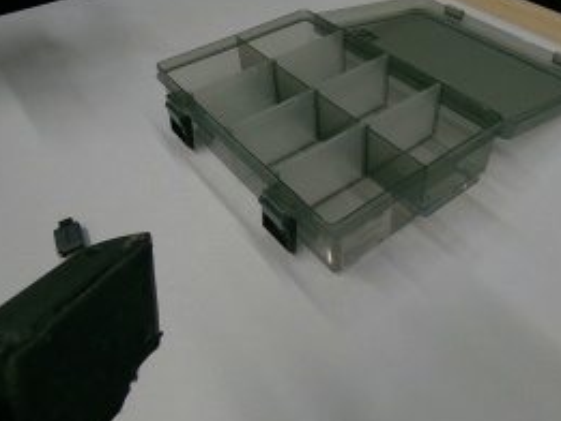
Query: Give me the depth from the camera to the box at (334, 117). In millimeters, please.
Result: about 286 millimeters
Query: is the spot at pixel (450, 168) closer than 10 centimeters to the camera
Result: nope
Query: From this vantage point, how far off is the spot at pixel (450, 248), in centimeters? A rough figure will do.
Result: about 25 centimeters
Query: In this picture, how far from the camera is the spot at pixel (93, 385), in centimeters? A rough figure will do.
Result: about 7 centimeters
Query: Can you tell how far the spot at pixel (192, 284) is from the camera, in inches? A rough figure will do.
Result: about 10 inches
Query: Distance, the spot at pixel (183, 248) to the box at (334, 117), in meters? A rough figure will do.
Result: about 0.12 meters
